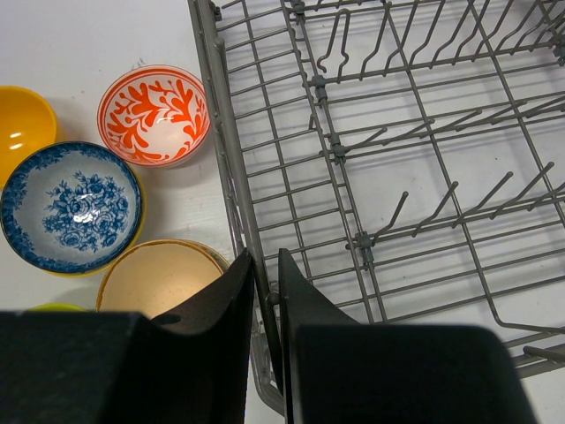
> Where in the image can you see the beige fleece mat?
Not visible
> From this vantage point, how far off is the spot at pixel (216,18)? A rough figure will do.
42cm
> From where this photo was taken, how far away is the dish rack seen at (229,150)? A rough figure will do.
14cm
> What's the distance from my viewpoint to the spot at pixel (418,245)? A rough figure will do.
38cm
